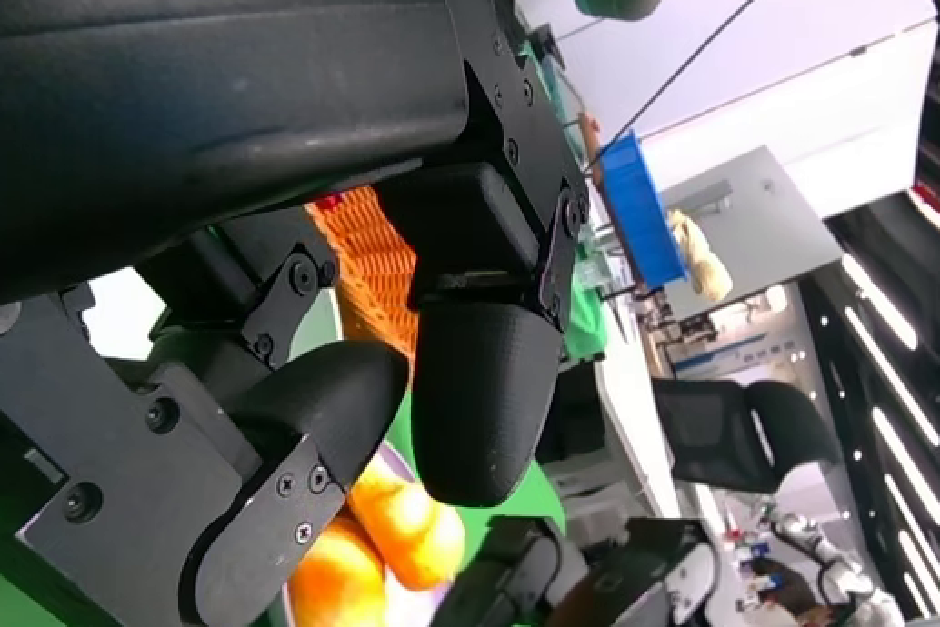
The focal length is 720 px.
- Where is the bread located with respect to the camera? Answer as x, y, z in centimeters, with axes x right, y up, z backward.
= -7.3, -13.8, -37.3
